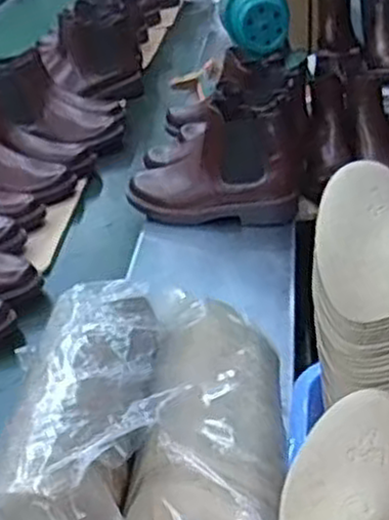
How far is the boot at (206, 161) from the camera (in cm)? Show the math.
Edges: (131, 177), (303, 176)
True size ~ 25.1 cm
Size in the image = sqrt((303 - 131)**2 + (177 - 176)**2) = 172 px
Focal length ~ 760 px
Depth = focal length * true size / size in the image = 760 * 25.1 / 172 = 110.9 cm
